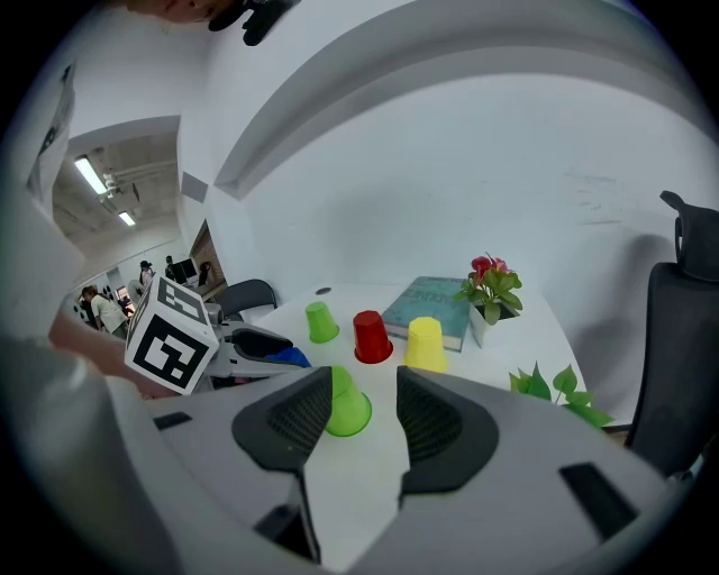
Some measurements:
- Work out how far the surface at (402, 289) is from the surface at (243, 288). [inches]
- 41.4 inches
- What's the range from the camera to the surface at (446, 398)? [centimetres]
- 6.7 centimetres
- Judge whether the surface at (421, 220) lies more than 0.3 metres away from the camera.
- yes
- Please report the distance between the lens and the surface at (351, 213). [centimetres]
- 55.6 centimetres
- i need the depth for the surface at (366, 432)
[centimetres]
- 17.7 centimetres
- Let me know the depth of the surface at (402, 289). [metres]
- 0.535 metres
